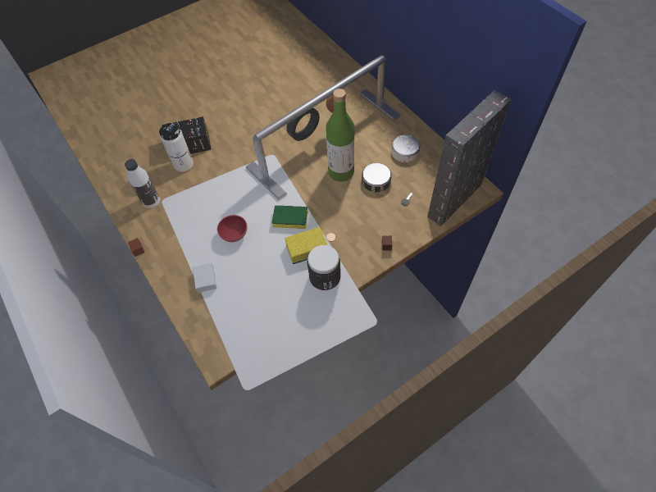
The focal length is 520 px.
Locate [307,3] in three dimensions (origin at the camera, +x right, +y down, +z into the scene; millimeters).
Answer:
(-72, -866, 1847)

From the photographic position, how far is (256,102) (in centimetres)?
168.8

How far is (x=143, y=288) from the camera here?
2334 millimetres

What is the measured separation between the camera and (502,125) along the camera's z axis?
1.277m

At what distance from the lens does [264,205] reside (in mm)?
1471

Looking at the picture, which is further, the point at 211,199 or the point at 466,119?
the point at 211,199

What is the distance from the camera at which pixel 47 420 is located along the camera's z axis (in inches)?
80.49

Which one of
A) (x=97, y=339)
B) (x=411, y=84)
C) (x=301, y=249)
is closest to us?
(x=301, y=249)

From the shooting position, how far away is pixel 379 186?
4.768 feet

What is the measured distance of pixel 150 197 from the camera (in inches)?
56.86

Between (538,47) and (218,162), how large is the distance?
92.0 cm

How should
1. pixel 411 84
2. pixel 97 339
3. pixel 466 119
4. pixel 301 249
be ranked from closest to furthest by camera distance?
pixel 466 119, pixel 301 249, pixel 97 339, pixel 411 84

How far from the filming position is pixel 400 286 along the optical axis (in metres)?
2.292

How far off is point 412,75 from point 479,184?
1.263 ft

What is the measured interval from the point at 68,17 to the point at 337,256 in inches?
51.19

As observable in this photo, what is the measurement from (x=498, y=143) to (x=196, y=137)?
0.859 m

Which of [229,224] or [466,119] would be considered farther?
[229,224]

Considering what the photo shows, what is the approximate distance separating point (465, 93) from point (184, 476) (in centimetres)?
136.8

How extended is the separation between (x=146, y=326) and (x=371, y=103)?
135.6cm

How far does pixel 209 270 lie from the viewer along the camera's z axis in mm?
1338

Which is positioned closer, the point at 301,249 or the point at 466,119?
the point at 466,119

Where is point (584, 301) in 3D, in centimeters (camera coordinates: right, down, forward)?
(68.4, 14.8, 138.0)

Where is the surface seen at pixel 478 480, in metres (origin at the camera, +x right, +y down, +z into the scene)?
(0.546, 0.853, 1.876)
